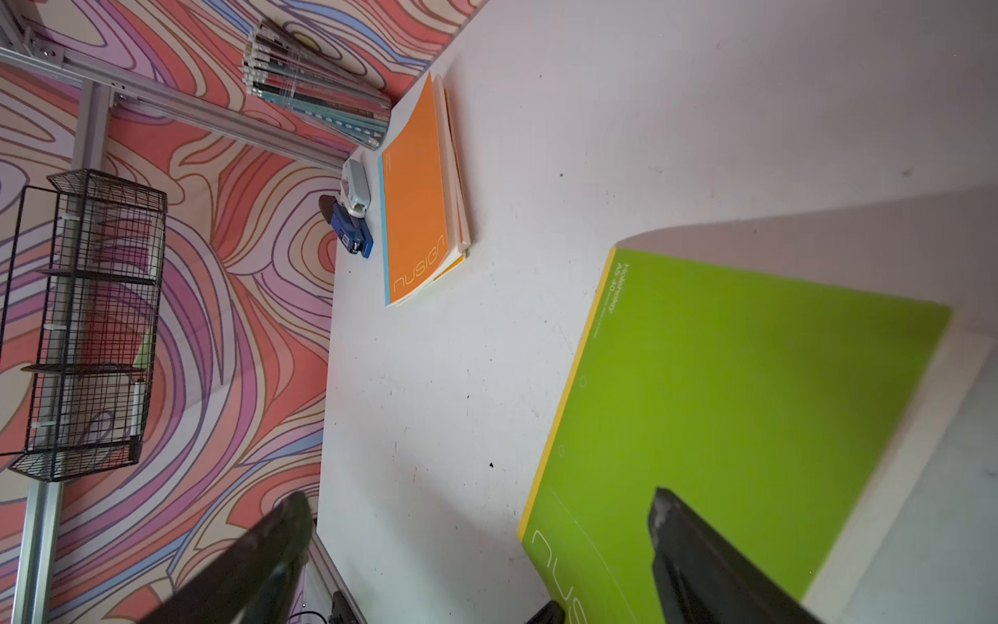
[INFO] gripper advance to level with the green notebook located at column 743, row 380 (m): 0.07
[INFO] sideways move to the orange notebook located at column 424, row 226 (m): 0.07 left
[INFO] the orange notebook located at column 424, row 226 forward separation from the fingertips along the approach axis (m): 0.33
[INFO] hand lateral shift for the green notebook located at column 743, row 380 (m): 0.12 right
